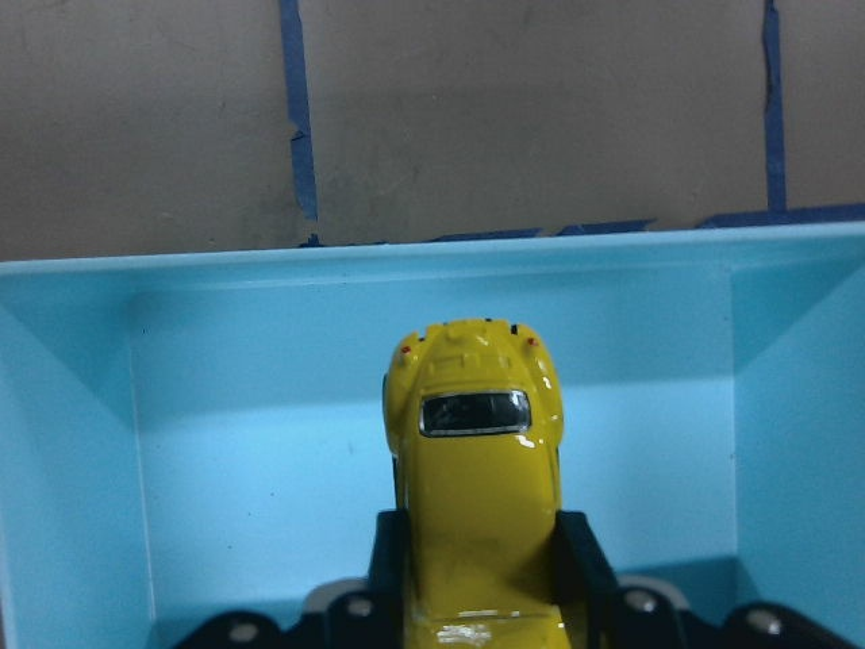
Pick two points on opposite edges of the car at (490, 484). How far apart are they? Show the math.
Real size ≈ 4.1 cm
Opposite edges: (395, 487), (558, 482)
Size in pixels = √((558 - 395)² + (487 - 482)²) = 163 px
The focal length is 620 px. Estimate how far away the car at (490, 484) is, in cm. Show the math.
Distance = focal length · real size / size in pixels = 620 · 4.1 / 163 = 15.6 cm
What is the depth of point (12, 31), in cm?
29.2
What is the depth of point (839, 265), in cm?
25.0
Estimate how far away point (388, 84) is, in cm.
30.5
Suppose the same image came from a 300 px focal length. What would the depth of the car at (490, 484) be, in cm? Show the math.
Distance = focal length · real size / size in pixels = 300 · 4.1 / 163 = 7.5 cm
